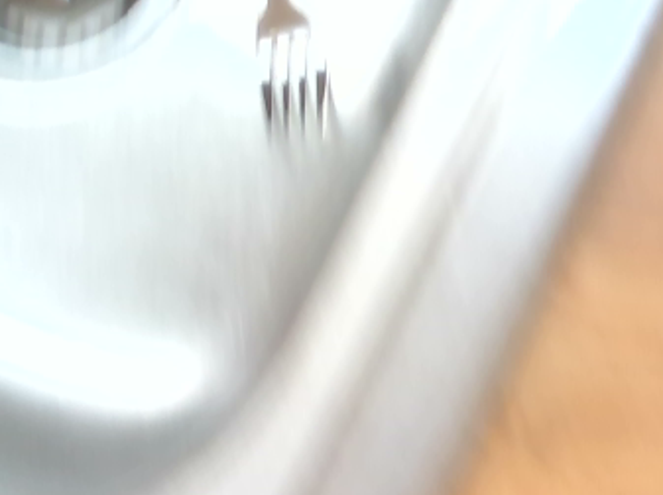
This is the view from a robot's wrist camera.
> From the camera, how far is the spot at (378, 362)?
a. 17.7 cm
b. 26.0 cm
b
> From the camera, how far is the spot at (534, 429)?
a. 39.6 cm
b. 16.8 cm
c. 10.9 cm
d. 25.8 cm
d
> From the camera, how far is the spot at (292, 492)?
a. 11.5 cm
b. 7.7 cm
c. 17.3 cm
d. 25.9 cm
d
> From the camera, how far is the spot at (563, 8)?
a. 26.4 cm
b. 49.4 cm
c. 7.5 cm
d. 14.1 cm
a
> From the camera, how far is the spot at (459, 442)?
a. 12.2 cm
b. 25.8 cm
b
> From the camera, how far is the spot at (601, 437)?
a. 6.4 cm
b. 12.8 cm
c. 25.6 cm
c
